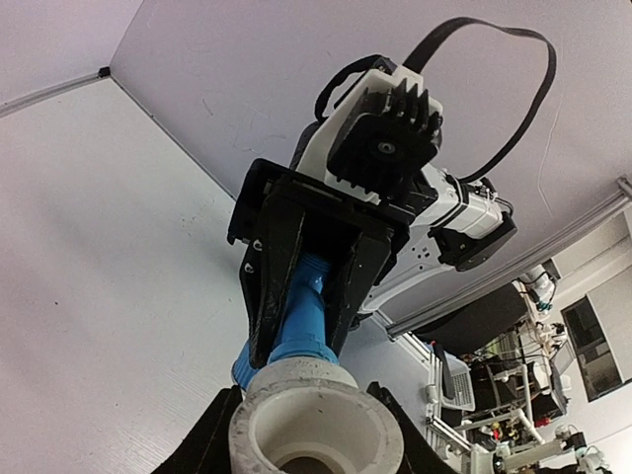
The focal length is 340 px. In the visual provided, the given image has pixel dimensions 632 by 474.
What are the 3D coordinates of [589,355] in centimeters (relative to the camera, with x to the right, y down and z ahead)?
(438.2, 194.7, 370.8)

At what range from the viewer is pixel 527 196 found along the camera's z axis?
1.984 ft

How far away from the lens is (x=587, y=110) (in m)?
0.47

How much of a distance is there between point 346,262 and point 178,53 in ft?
2.29

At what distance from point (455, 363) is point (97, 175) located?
1.62 m

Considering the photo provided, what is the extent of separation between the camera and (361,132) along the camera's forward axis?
0.12 m

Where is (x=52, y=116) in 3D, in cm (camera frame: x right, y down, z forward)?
(-50.8, -22.9, 51.0)

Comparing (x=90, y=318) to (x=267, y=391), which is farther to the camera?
(x=90, y=318)

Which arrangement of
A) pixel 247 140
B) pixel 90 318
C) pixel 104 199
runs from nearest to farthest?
1. pixel 90 318
2. pixel 104 199
3. pixel 247 140

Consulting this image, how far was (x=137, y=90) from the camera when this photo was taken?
710mm

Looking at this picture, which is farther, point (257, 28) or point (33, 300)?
point (257, 28)

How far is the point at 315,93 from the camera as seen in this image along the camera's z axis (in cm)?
62.8

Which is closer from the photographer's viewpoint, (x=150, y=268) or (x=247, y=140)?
(x=150, y=268)

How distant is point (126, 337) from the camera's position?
438 millimetres

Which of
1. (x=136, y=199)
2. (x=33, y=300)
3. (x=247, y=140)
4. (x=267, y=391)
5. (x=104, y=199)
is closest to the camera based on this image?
(x=267, y=391)

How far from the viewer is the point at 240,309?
62.2 centimetres

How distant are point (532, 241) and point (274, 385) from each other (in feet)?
2.55

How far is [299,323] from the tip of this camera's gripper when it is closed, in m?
0.05

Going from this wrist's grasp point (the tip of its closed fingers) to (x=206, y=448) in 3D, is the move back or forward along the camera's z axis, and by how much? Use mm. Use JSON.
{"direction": "back", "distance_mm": 32}

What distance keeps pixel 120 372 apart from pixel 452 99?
71.6 cm

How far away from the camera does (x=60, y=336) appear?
36.3 centimetres

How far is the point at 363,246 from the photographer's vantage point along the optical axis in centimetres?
16.9

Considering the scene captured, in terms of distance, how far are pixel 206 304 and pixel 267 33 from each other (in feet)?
1.75

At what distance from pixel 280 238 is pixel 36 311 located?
42.7 centimetres

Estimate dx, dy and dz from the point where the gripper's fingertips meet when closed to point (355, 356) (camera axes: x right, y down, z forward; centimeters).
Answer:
(11.4, 24.8, 66.4)

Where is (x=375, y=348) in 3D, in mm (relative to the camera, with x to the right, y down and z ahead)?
(177, 304, 827)

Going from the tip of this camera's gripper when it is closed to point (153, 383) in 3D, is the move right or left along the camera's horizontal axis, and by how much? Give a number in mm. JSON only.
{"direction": "left", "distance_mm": 229}
